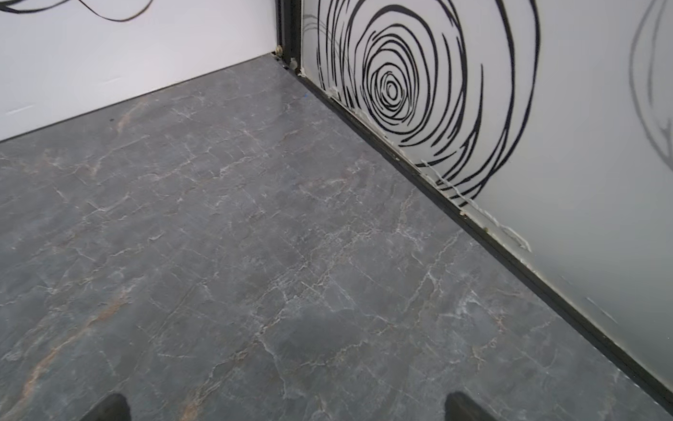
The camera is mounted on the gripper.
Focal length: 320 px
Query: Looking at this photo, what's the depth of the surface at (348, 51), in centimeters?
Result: 43.3
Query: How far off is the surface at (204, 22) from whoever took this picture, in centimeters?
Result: 45.0
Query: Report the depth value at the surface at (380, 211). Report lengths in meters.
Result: 0.308
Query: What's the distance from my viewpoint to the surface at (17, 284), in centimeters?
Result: 22.6
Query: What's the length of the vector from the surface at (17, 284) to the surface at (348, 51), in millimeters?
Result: 424
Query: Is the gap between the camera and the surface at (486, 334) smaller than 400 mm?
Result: yes
